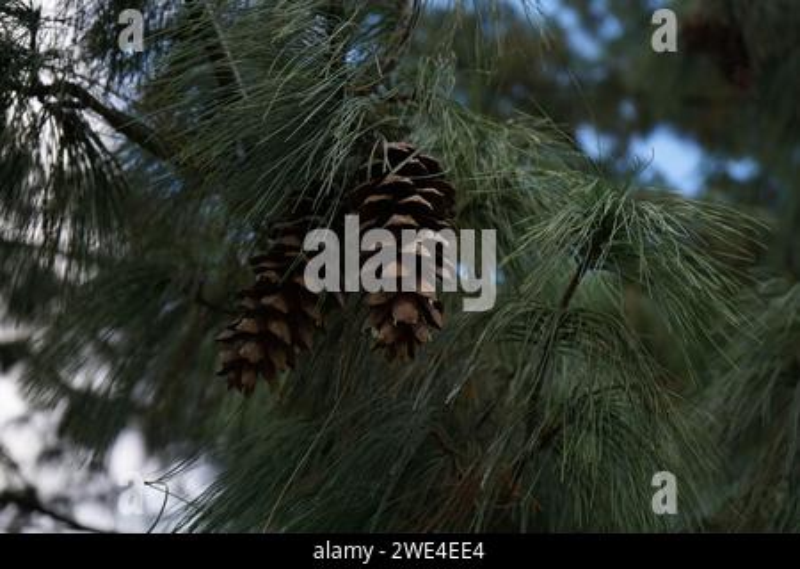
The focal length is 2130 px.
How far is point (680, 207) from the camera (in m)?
1.542
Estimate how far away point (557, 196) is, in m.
1.583
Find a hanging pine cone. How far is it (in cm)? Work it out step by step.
Location: (395, 212)
Edge pixels: (404, 143), (406, 358)
Size in the image = sqrt((406 - 404)^2 + (358 - 143)^2) = 215 px
Physical size: about 14.5 cm
Distance = focal length * physical size / size in the image = 2130 * 14.5 / 215 = 143.7 cm
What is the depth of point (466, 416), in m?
1.648
